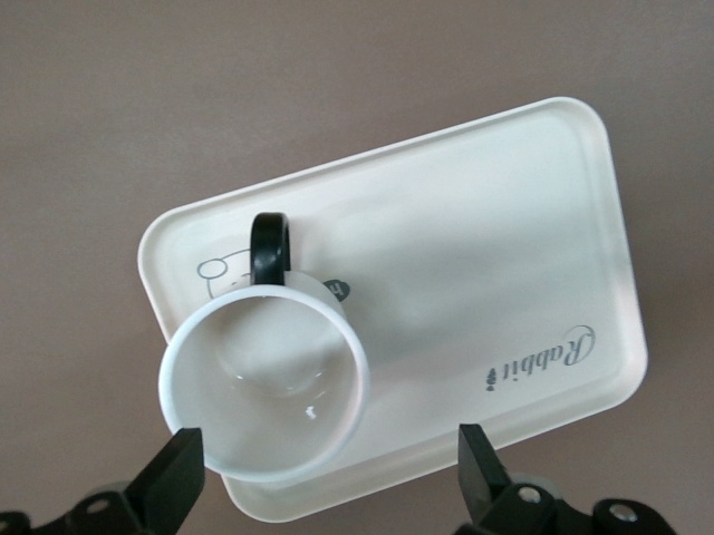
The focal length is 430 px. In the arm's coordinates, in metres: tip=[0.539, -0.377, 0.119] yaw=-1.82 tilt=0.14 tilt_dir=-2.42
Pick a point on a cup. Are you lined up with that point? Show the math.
Cup: pixel (266, 385)
Where the gripper would land: (323, 335)
Error right in the image: about -0.038 m
Error up in the image: about -0.031 m
Image right, in the arm's axes = (cos(yaw), sin(yaw)) = (cos(-1.82), sin(-1.82)) = (-0.247, -0.969)
Image up, in the arm's axes = (-sin(yaw), cos(yaw)) = (0.969, -0.247)
Move = error right * image right + error up * image up = -0.038 * (-0.247, -0.969) + (-0.031) * (0.969, -0.247) = (-0.021, 0.044) m
Target = tip + move = (0.539, -0.377) + (-0.021, 0.044) = (0.518, -0.333) m
Length of the move = sqrt((-0.021)^2 + 0.044^2) = 0.049 m
Lined up (within 0.02 m)? 0.049 >= 0.02, so no
